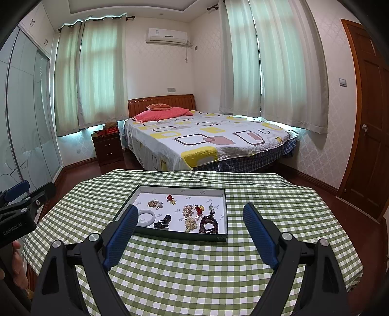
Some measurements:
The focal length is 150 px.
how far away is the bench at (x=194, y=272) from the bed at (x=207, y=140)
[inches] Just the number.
31.0
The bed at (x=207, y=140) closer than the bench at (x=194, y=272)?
No
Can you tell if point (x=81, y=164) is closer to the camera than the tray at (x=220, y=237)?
No
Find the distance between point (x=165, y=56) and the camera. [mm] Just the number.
2323
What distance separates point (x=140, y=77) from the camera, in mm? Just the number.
2276
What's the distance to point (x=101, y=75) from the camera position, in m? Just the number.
1.811
